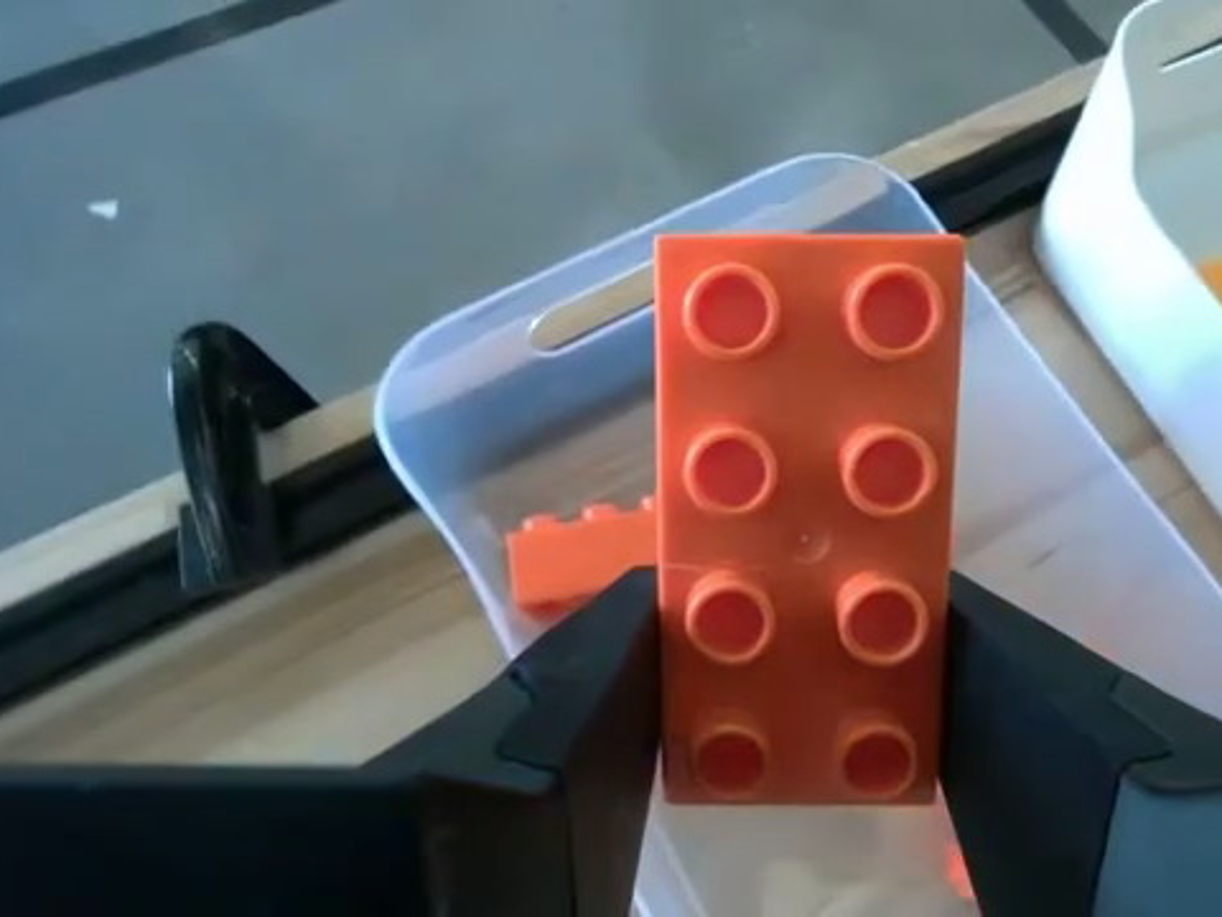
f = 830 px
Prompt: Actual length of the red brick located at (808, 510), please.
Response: 6.1 centimetres.

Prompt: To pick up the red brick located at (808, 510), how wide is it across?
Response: 3.1 centimetres.

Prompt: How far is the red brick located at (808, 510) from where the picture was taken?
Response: 8.8 centimetres.

